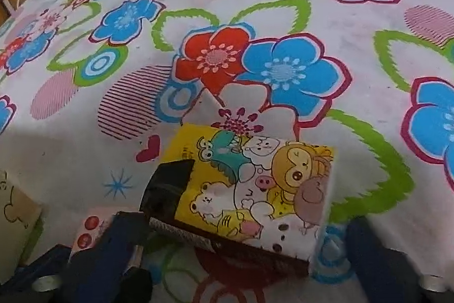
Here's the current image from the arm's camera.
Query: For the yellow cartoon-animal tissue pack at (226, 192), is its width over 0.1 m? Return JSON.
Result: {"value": false}
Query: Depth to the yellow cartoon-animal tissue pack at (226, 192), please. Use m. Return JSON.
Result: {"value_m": 0.118}
